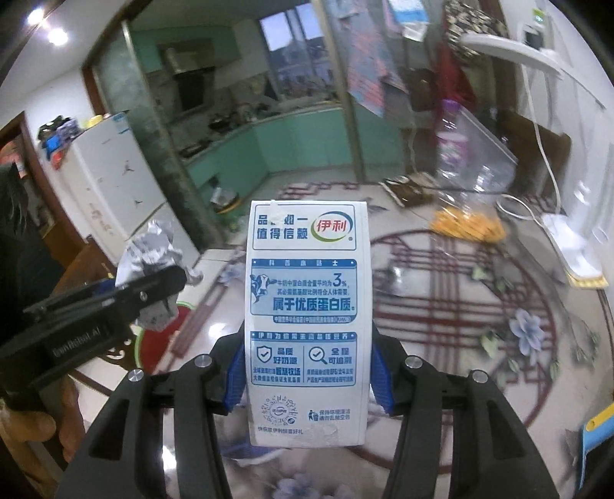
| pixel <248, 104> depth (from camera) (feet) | 8.9 |
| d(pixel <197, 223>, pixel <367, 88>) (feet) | 5.6 |
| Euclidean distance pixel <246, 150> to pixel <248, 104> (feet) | 3.2 |
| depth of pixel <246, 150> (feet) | 8.0 |
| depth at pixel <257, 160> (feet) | 8.7 |
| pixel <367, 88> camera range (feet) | 2.4 |
